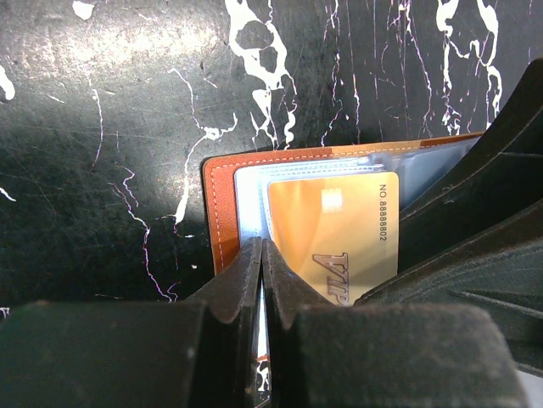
Can you tell me which is farther away, point 514,222 or point 305,83?
=> Point 305,83.
Depth of point 232,155 from the viewer?
=> Around 13.9cm.
So how far away from us is point 537,152 in this picture?
=> Around 12.7cm.
